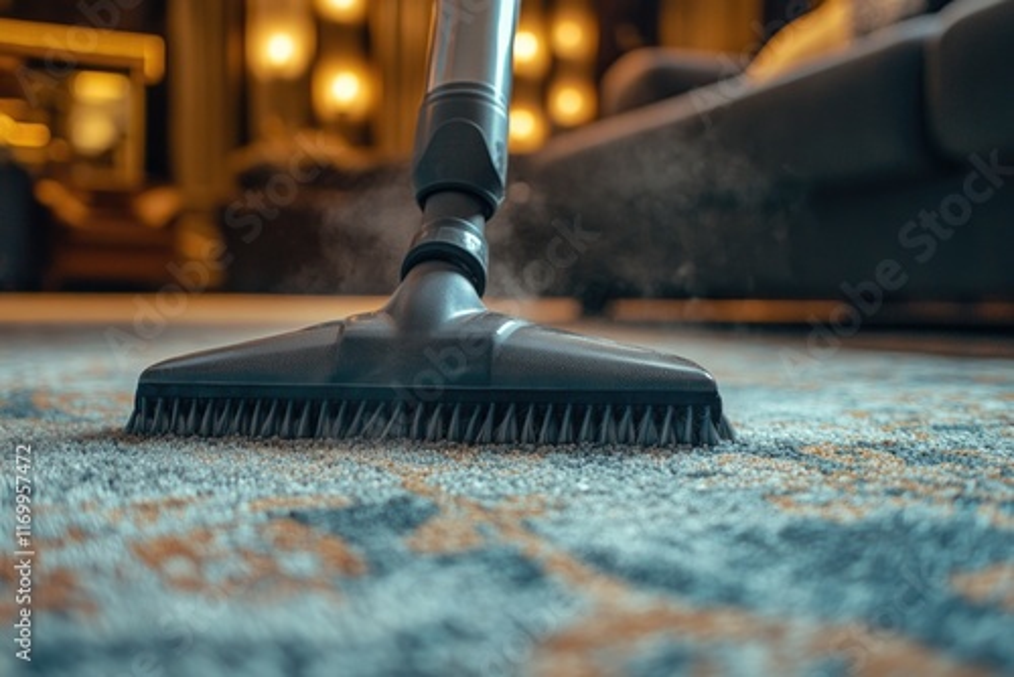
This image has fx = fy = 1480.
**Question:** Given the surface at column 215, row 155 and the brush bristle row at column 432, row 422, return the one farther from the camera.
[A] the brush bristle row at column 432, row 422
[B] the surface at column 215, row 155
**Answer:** [B] the surface at column 215, row 155

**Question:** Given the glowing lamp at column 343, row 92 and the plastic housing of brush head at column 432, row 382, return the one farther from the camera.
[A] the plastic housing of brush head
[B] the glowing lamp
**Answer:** [B] the glowing lamp

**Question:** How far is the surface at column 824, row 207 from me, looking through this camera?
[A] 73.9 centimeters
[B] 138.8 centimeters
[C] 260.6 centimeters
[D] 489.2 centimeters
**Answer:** [B] 138.8 centimeters

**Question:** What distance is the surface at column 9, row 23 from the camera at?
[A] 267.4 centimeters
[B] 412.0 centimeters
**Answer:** [B] 412.0 centimeters

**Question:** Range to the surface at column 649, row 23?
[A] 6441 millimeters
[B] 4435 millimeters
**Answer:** [B] 4435 millimeters

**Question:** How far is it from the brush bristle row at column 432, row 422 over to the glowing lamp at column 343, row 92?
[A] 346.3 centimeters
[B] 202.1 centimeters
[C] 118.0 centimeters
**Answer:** [A] 346.3 centimeters

